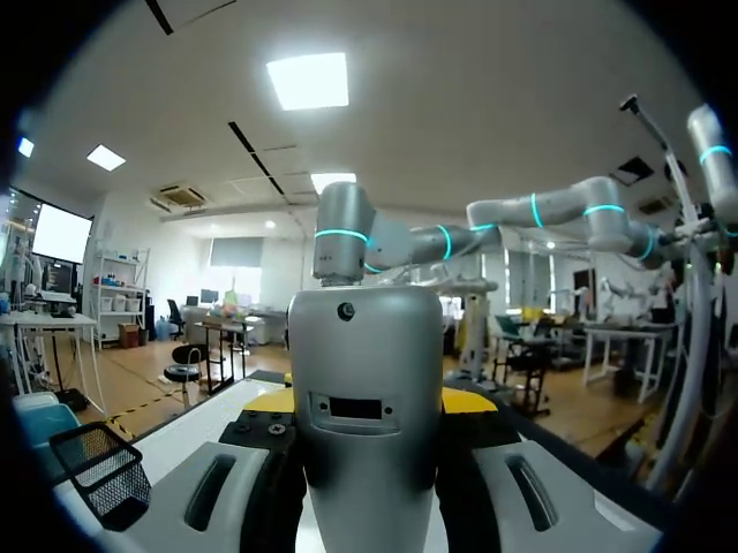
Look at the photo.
* **farther object (pixel 275,361 | pixel 426,426):** pixel 275,361
* **3D dist the probe at 366,426 to pixel 301,391 (metres):** 0.02
* **depth separation the probe at 366,426 to pixel 198,274 (metres):** 4.60
* **camera-to-pixel 301,391 distance (metres):** 0.07
* **pixel 432,364 distance to camera (metres):** 0.07
* **less depth (pixel 305,159 vs pixel 399,205):** pixel 305,159
* **pixel 426,426 / pixel 275,361 distance (metres):** 4.15
